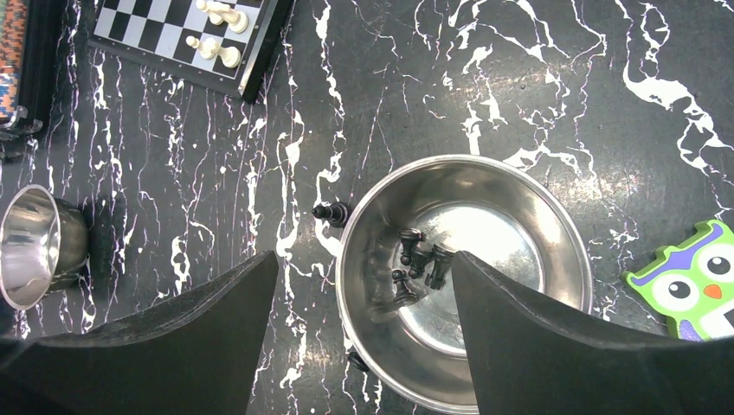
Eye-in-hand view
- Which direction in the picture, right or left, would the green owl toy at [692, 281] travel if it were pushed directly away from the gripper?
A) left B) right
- B
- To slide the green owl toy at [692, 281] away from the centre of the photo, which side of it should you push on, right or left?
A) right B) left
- B
